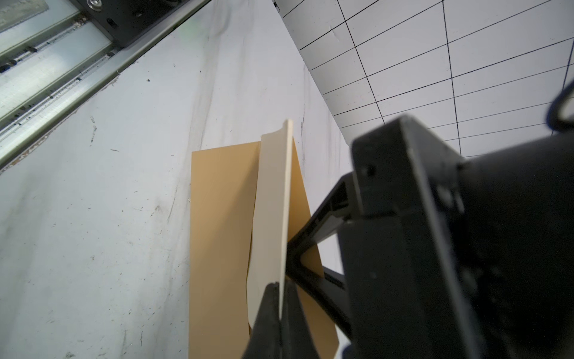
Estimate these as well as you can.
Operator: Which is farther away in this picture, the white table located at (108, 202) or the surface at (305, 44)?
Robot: The surface at (305, 44).
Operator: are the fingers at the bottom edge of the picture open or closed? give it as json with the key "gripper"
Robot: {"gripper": "closed"}
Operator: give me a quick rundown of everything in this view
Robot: a tan, folded piece that looks like paper or card sits over a pale, scuffed tabletop, with dark pointed fingers at the bottom edge and a big black mechanical part on the right. there's a silver metal rail in the top left and a white surface with a dark grid of lines in the top right.
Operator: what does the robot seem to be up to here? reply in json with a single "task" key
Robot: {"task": "handling a tan folded paper or card item"}
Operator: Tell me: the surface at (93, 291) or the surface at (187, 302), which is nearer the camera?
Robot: The surface at (93, 291).
